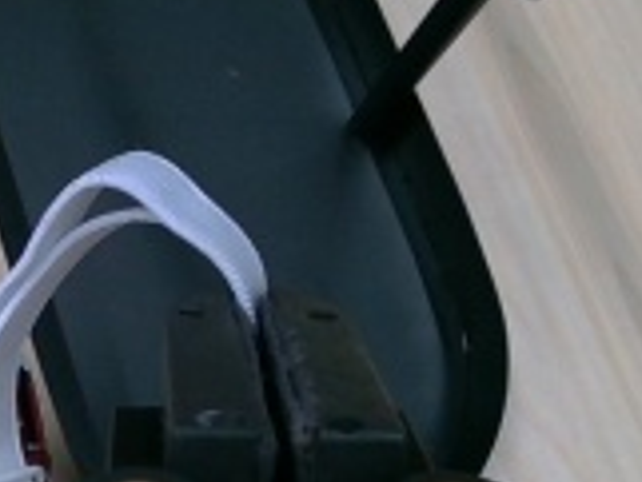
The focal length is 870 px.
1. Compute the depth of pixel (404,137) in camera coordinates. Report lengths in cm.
33.8 cm
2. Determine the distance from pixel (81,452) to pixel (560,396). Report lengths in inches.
7.1 in
